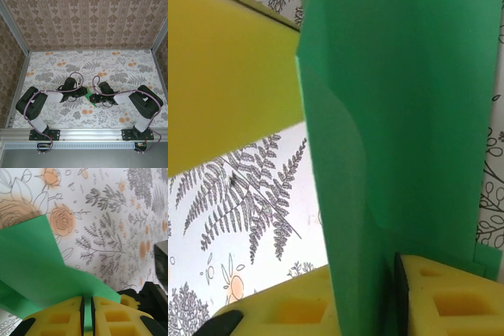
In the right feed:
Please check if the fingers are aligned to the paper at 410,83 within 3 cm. no
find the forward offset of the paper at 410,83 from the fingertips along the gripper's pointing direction 17 mm
